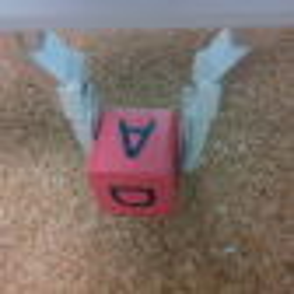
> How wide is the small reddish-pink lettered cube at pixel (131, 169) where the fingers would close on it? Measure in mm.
34 millimeters
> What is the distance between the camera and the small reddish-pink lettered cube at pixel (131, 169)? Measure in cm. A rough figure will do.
15 centimeters
